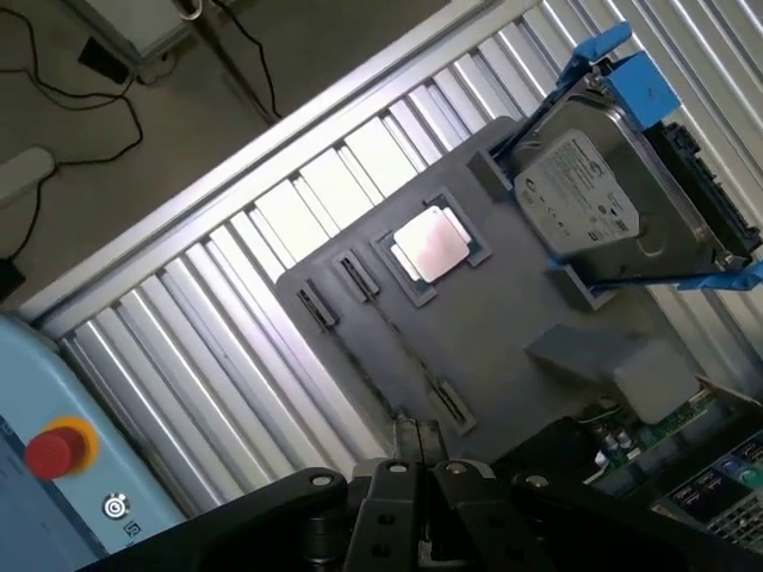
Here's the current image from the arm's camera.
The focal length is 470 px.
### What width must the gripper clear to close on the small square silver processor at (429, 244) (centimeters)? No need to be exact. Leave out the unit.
5

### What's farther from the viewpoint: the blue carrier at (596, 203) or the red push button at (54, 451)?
red push button

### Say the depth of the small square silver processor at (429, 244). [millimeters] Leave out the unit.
319

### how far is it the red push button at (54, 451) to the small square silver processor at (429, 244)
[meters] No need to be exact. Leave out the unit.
0.27

